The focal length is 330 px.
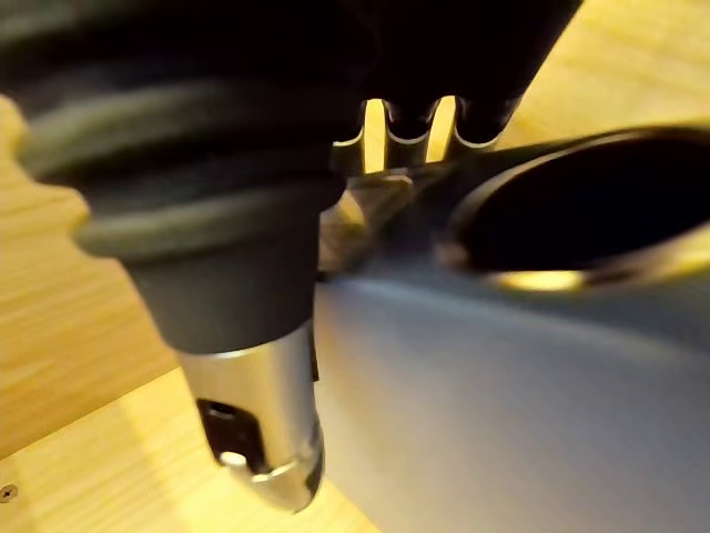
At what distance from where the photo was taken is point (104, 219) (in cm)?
5.9

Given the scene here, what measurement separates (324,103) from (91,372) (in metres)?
0.359

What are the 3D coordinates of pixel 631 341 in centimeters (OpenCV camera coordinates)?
(5.1, 1.1, 5.9)

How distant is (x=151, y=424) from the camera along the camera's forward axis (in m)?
0.337

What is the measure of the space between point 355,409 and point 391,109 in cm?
12.3

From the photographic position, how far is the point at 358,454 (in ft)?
0.594

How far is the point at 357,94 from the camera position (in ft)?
0.205

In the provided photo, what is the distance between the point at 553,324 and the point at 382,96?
0.080 meters

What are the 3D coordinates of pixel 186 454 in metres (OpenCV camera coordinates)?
(-0.155, 0.171, 0.323)

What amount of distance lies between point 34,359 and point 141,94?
321 mm

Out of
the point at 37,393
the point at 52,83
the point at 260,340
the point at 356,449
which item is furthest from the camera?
the point at 37,393

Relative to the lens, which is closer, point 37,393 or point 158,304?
point 158,304

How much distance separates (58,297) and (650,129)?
346 mm

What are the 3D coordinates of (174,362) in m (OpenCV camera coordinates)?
(-0.195, 0.094, 0.378)

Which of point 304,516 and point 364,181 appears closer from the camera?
point 364,181

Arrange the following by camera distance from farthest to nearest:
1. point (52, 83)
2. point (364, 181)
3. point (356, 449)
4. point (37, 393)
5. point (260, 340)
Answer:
1. point (37, 393)
2. point (356, 449)
3. point (364, 181)
4. point (260, 340)
5. point (52, 83)

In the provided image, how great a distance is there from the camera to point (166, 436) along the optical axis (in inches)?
13.09

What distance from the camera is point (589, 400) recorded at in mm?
69

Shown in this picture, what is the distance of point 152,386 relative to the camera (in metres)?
0.364

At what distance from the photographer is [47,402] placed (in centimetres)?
29.0

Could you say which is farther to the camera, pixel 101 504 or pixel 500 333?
pixel 101 504

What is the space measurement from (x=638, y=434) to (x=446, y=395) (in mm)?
44

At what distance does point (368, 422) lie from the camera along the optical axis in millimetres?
148
